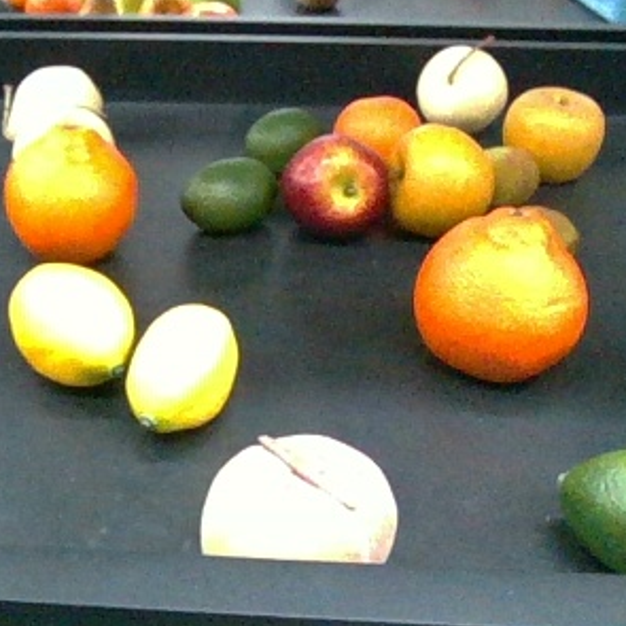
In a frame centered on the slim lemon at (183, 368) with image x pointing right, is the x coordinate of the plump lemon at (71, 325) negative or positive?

Negative.

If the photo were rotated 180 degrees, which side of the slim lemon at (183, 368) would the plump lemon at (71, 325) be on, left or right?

Right.

